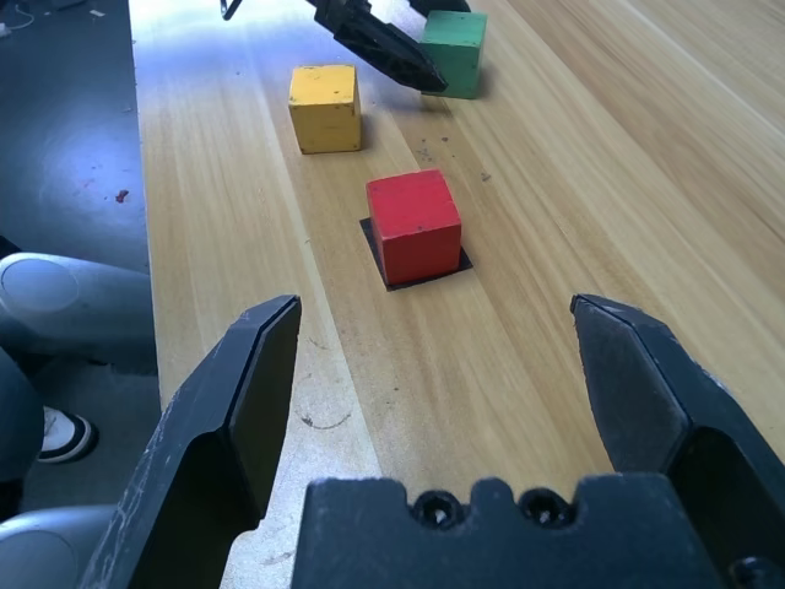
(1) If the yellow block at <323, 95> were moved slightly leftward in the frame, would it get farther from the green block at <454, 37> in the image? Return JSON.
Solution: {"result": "yes"}
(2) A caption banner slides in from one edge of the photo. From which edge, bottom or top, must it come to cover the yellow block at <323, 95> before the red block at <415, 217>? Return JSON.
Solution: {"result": "top"}
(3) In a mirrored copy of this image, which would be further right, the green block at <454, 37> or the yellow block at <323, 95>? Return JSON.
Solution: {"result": "the yellow block"}
